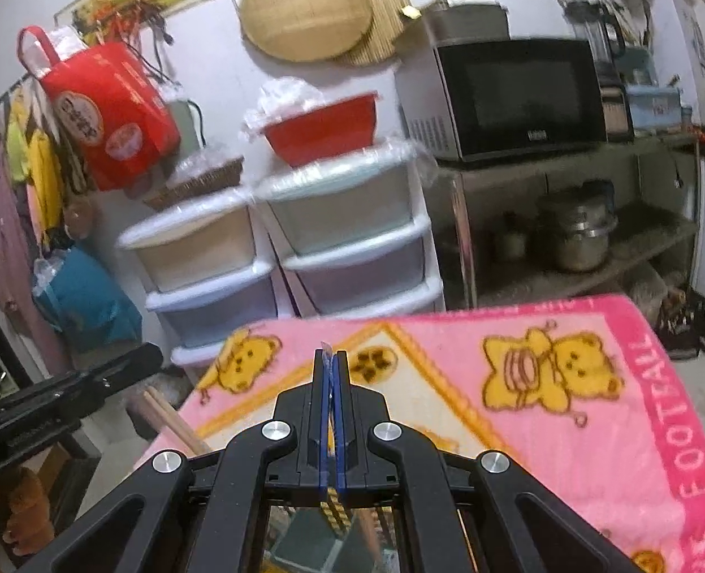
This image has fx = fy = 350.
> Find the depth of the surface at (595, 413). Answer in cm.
33.1cm.
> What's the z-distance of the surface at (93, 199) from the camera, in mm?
856mm.
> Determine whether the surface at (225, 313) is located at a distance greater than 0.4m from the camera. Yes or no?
Yes.
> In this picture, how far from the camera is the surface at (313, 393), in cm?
9.8cm.
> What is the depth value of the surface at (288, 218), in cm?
70.0cm.
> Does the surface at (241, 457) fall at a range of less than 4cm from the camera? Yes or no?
No.
